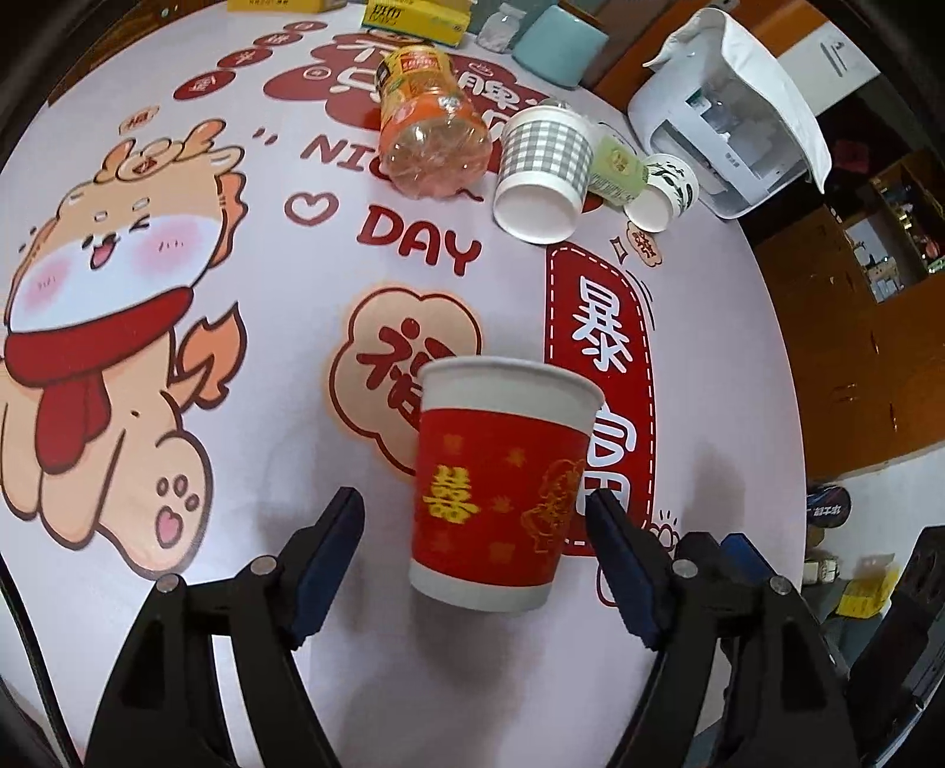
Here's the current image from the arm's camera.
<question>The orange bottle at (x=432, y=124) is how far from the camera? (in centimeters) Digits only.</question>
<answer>15</answer>
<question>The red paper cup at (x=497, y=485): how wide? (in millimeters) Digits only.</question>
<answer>54</answer>
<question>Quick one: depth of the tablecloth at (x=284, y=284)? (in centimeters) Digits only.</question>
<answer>15</answer>
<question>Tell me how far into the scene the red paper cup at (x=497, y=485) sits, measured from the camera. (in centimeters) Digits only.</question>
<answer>10</answer>
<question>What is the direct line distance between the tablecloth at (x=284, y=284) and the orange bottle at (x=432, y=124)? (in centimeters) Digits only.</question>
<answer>11</answer>
